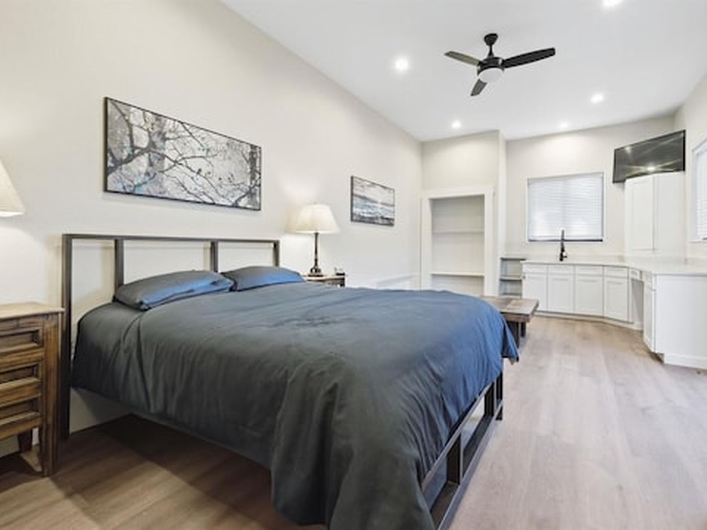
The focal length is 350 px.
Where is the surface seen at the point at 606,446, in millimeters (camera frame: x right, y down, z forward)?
(1349, 967, 1764)

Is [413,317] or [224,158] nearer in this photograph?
[413,317]

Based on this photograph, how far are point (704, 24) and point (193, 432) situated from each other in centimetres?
463

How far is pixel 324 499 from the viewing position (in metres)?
1.01

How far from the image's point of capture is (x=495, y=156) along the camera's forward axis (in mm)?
5320

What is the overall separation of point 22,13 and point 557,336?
512 cm

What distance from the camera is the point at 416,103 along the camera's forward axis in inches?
180

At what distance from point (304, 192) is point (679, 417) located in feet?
11.4

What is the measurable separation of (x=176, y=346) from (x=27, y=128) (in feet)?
4.86

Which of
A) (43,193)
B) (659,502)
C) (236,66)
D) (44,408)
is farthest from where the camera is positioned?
(236,66)

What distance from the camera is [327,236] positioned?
4.06 metres

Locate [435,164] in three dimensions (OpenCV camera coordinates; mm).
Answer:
(1433, -1731, 5923)

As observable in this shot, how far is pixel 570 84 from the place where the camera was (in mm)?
3820

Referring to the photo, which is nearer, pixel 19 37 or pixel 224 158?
pixel 19 37

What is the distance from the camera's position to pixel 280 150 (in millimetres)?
3392

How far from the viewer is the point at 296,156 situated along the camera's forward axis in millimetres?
3578

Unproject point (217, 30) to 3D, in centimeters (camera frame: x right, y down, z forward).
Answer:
(-104, -183, 282)

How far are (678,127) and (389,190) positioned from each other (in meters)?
3.89

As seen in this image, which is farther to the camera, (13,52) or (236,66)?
(236,66)

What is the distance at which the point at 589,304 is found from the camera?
472 centimetres

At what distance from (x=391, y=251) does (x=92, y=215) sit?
379 cm

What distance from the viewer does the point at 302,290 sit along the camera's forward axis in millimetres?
2445

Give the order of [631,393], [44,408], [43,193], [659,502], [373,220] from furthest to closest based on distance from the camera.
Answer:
1. [373,220]
2. [631,393]
3. [43,193]
4. [44,408]
5. [659,502]
